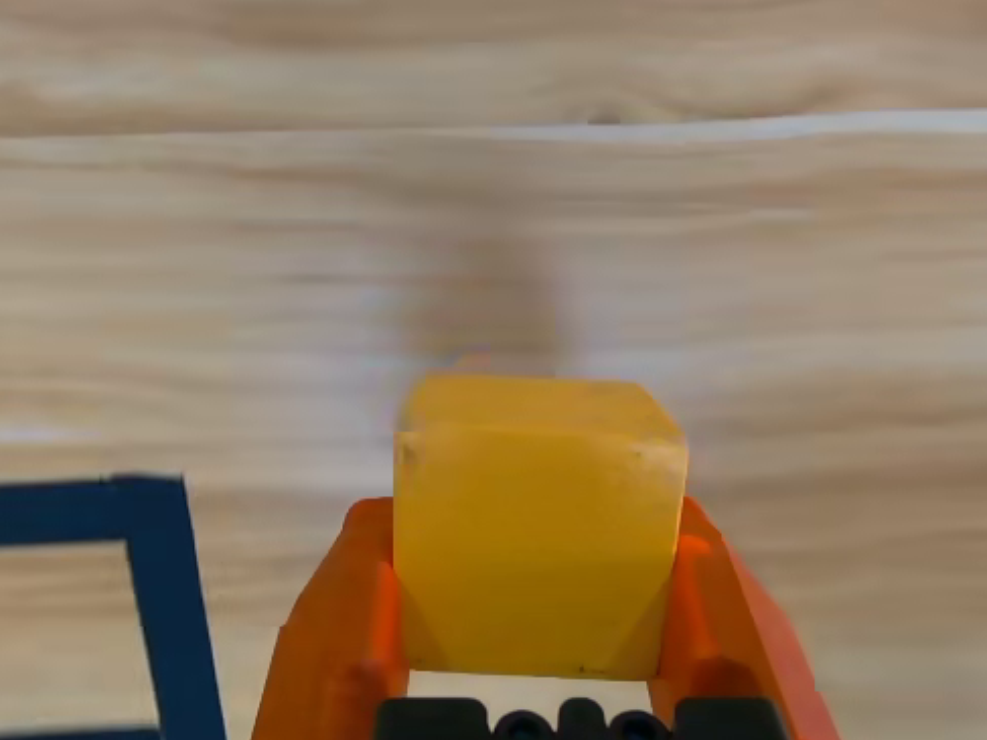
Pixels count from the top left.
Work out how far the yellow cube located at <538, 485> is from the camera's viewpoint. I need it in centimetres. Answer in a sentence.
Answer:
The distance from the camera to the yellow cube located at <538, 485> is 11.7 cm.
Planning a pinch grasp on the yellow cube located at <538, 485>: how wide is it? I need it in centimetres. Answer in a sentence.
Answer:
In reality, the yellow cube located at <538, 485> is 4.2 cm wide.
